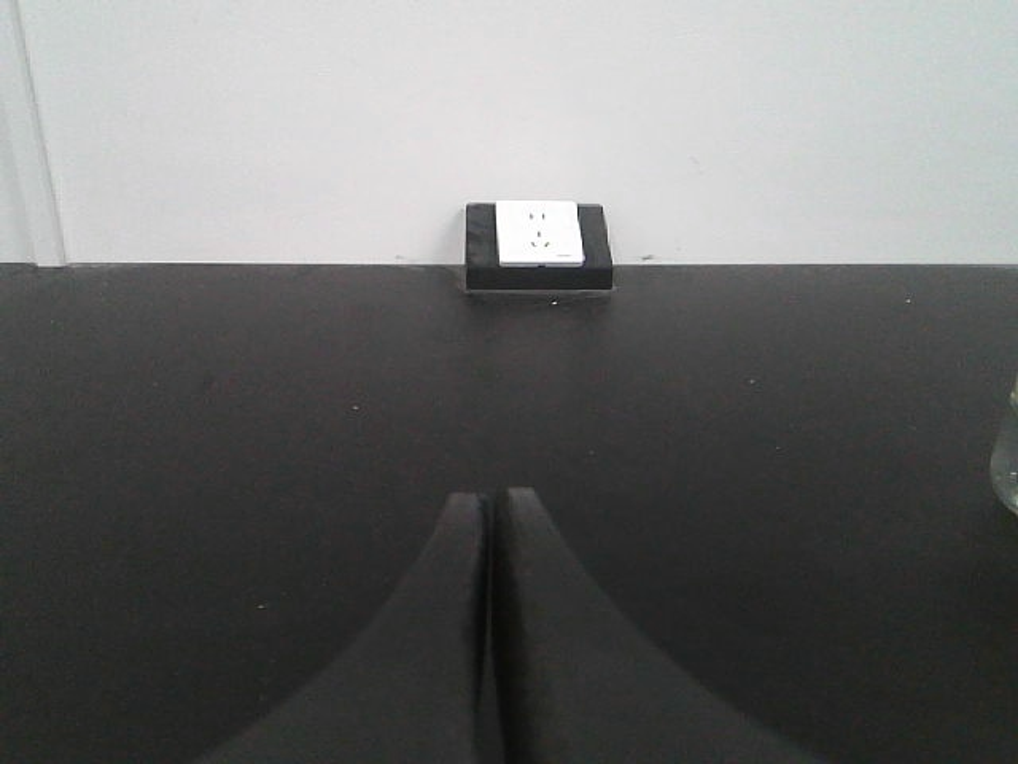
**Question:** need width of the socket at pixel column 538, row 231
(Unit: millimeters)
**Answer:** 83 mm.

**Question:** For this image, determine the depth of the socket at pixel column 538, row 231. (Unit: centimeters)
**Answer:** 78.3 cm.

